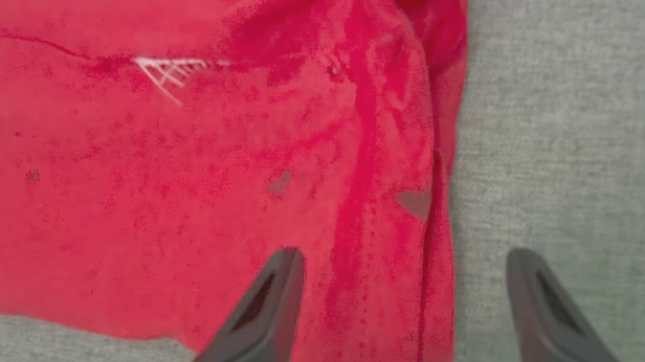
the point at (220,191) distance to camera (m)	0.142
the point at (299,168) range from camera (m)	0.136
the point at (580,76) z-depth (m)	0.121
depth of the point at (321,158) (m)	0.135
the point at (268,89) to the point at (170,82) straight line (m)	0.028
